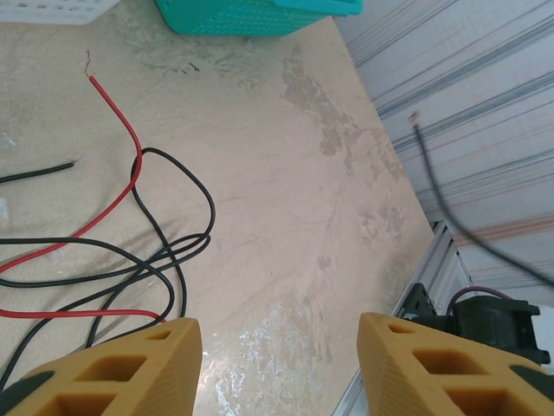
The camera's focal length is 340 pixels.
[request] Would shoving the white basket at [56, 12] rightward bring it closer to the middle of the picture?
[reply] yes
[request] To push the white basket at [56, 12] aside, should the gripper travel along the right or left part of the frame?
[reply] left
